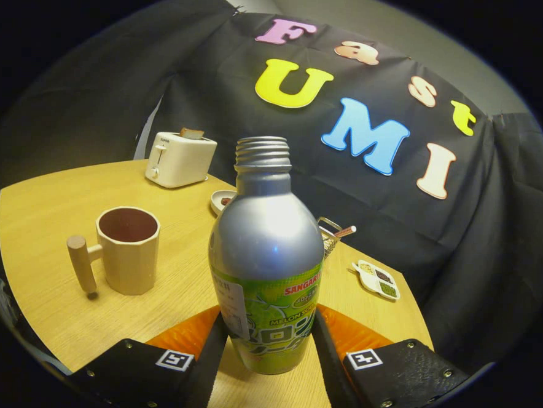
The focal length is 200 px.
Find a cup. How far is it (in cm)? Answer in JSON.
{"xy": [127, 249], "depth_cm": 17.0}
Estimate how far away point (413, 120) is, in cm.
57.3
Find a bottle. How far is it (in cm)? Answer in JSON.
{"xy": [267, 257], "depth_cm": 8.2}
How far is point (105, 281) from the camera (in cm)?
20.5
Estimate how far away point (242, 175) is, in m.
0.09
